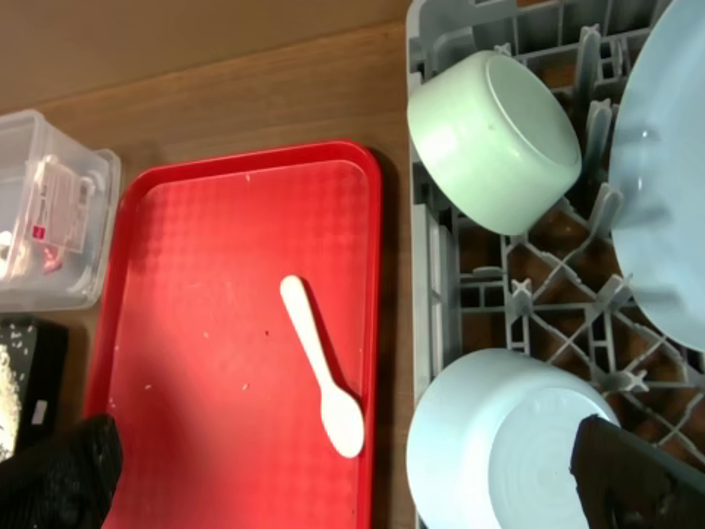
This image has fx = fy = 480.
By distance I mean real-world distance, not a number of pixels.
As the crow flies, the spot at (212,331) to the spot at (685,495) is 42 cm.
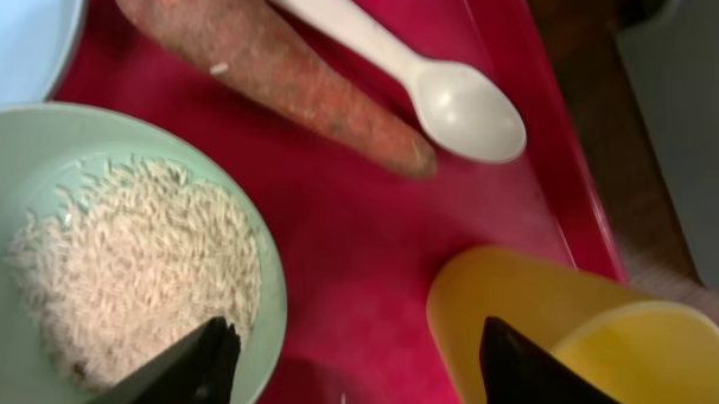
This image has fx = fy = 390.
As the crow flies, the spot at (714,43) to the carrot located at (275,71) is 16 cm.
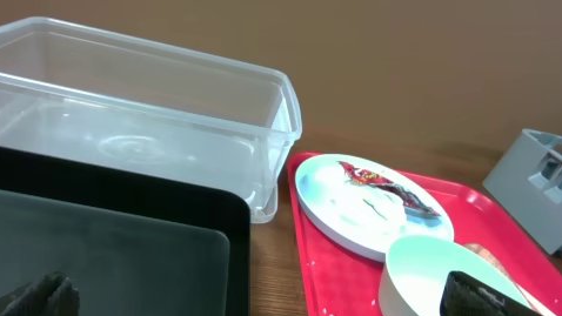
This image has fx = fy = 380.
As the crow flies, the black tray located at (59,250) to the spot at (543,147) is 59 cm.
